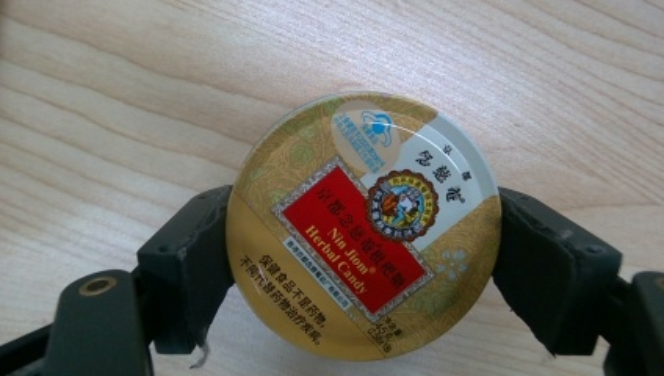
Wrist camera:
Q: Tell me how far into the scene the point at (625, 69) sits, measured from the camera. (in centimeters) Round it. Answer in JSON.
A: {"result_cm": 10}
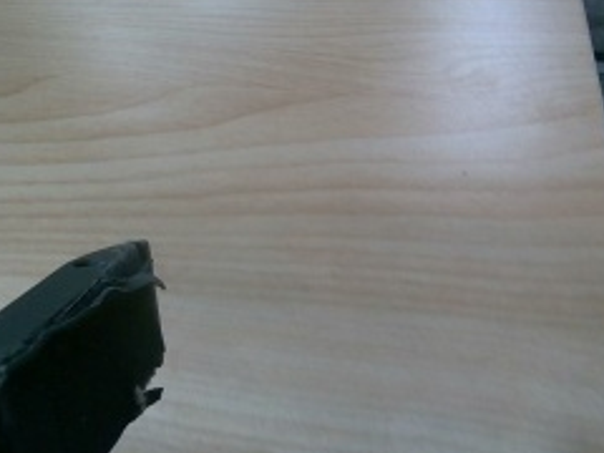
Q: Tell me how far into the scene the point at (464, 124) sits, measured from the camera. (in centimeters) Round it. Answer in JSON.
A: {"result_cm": 17}
